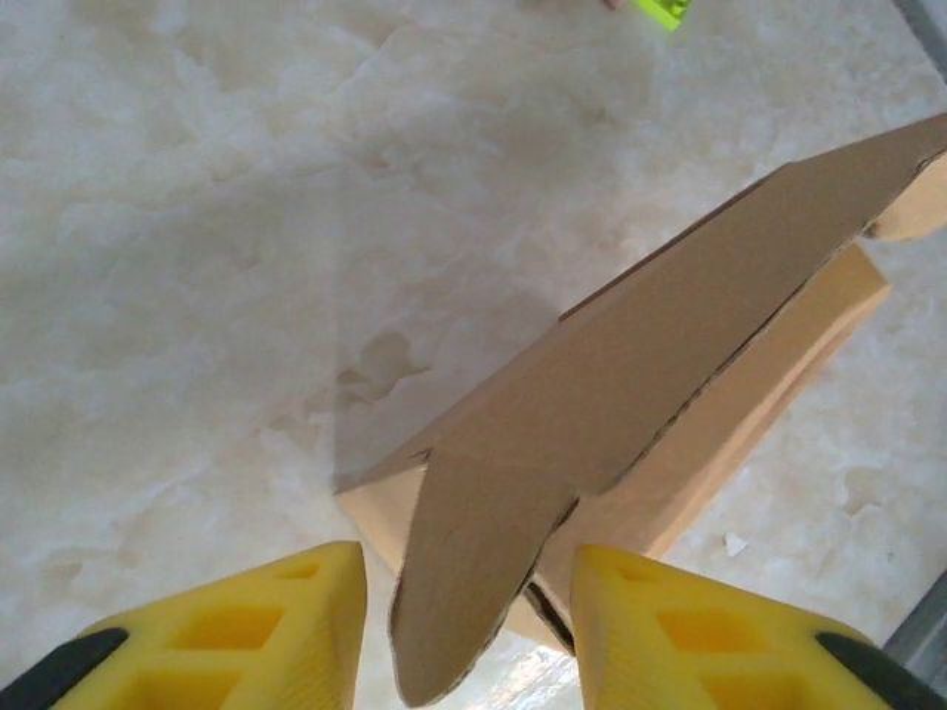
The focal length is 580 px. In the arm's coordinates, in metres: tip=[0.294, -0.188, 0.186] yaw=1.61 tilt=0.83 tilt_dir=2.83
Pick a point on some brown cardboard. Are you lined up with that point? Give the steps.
Brown cardboard: at (551, 432)
Spot straight below the gripper: (468, 572)
Gap right in the image ≈ 0.012 m
Gap up in the image ≈ 0.023 m
Image right, in the arm's axes = (cos(yaw), sin(yaw)) = (cos(1.61), sin(1.61)) = (-0.039, 0.999)
Image up, in the arm's axes = (-sin(yaw), cos(yaw)) = (-0.999, -0.039)
Move = gap right × image right + gap up × image up = 0.012 × (-0.039, 0.999) + 0.023 × (-0.999, -0.039) = (-0.023, 0.011) m
Target = tip + move = (0.294, -0.188) + (-0.023, 0.011) = (0.271, -0.177) m
Distance to move = √((-0.023)² + 0.011²) = 0.025 m
Lined up (within 0.02 m)? 0.025 ≥ 0.02, so no
